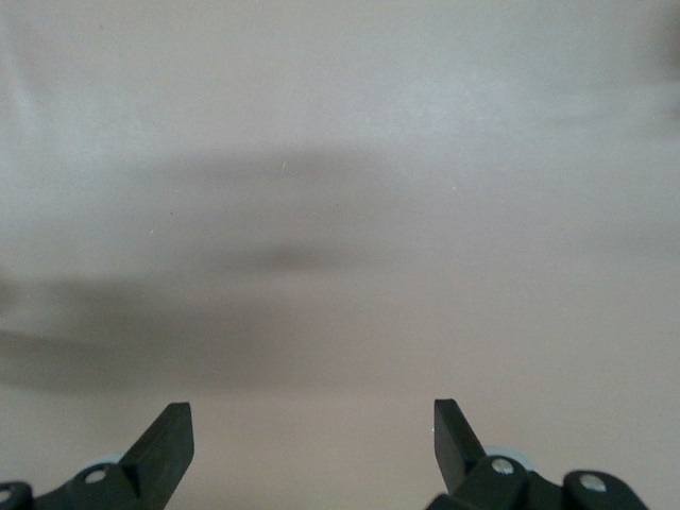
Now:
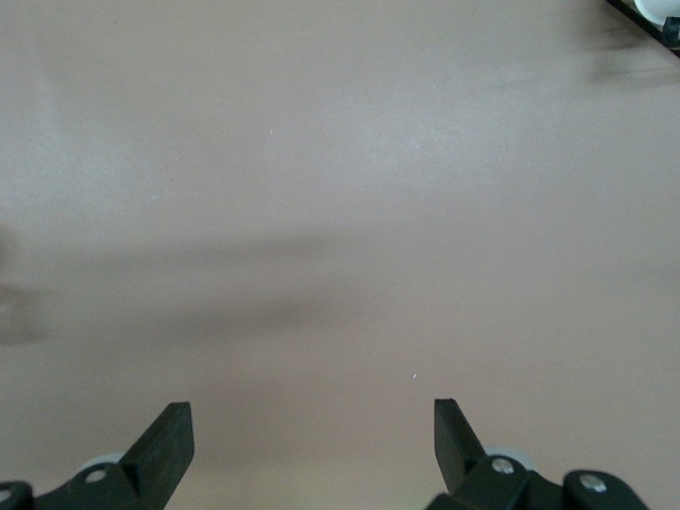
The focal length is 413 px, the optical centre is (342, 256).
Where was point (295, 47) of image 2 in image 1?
[315, 65]
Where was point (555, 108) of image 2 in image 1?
[624, 150]
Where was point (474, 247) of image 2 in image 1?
[510, 302]
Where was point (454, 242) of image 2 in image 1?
[488, 296]
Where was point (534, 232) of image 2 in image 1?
[582, 289]
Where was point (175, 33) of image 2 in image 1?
[173, 44]
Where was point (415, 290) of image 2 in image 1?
[440, 344]
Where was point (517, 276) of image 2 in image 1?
[557, 335]
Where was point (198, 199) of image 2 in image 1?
[200, 236]
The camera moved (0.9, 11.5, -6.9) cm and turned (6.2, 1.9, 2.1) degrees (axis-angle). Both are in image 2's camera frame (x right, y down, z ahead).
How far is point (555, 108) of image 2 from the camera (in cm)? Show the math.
In image 1: (624, 150)
Lens distortion: small
Corrected for the turn = (624, 150) rotated by (-6.2, -1.9, -2.1) degrees = (595, 189)
Parallax in y = 189 - 108 = 81 px
Pixels from centre = 189 - 256 = -67 px
Depth = (focal length * move down - pixels from centre * move ahead) / parallax = (413 * 11.5 - (-67) * (-6.9)) / 81 = (4749.5 - 462.3) / 81 = 4287.2 / 81 = 52.9 cm
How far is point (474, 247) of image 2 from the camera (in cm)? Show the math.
In image 1: (510, 302)
Lens distortion: small
Corrected for the turn = (510, 302) rotated by (-6.2, -1.9, -2.1) degrees = (499, 341)
Parallax in y = 341 - 247 = 94 px
Pixels from centre = 341 - 256 = 85 px
Depth = (focal length * move down - pixels from centre * move ahead) / parallax = (413 * 11.5 - 85 * (-6.9)) / 94 = (4749.5 - (-586.5)) / 94 = 5336 / 94 = 56.8 cm
